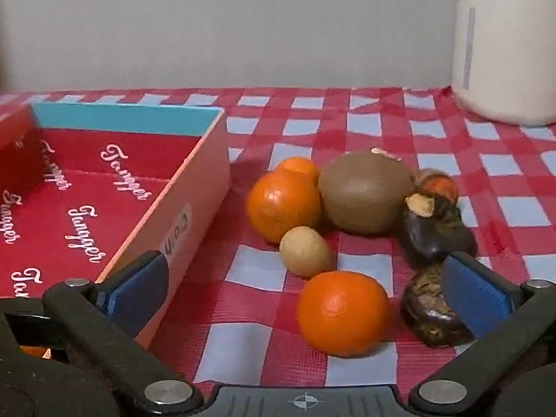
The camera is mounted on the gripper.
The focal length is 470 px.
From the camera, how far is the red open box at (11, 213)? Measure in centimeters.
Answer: 28.0 centimeters
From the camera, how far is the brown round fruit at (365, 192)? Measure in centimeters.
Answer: 25.5 centimeters
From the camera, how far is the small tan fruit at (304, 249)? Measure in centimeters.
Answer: 22.7 centimeters
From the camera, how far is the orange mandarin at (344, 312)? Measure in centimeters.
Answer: 17.6 centimeters
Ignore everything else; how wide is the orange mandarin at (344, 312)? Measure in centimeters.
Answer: 4.0 centimeters
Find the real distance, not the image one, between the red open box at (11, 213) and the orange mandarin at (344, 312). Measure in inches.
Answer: 9.7 inches
